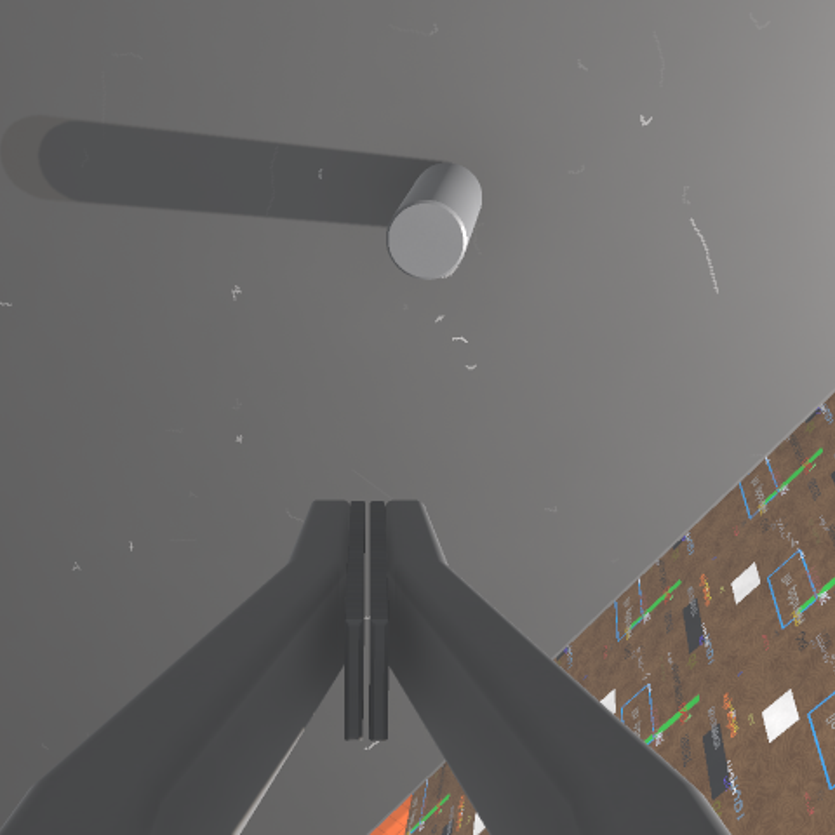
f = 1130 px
Question: How far is the cylinder at column 435, row 221 displaced vertically from the end effector's aim, in the end effector frame? Answer in a sentence.
Answer: The cylinder at column 435, row 221 is 0.030 meters up.

Question: Gripper-to-point column 134, row 4 alignment offset, please. Reply in plain English.
Answer: 0.081 meters left and 0.098 meters up in the gripper's own frame.

Question: Estimate the distance between the fingertips and point column 359, row 465. Tell me briefly.
Answer: Approximately 0.282 meters.

Question: Does aligning the hand with the cylinder at column 435, row 221 involve moving right?
Answer: yes

